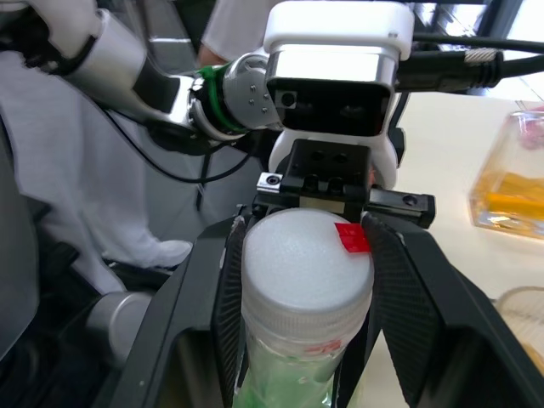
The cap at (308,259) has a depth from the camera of 3.6 inches.
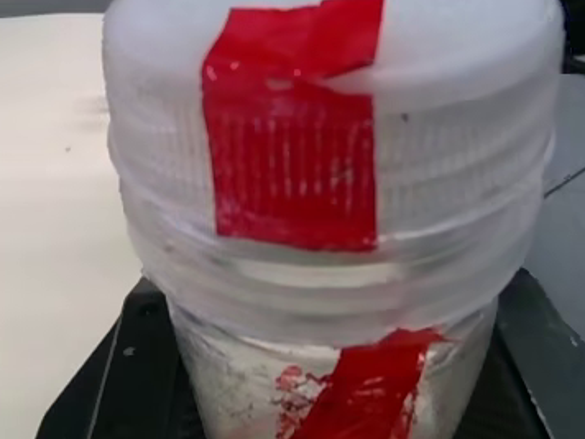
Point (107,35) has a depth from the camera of 2.4 inches.
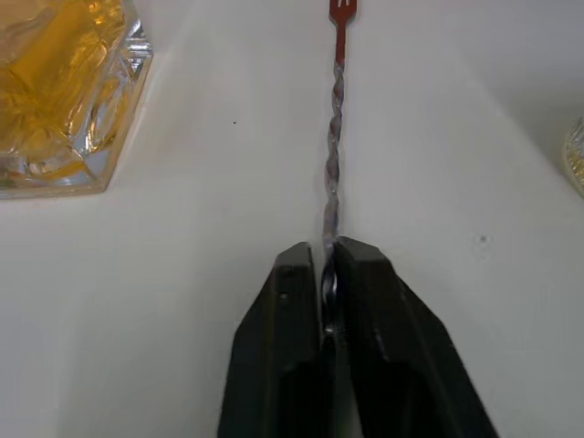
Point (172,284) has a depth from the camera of 3.9 inches.
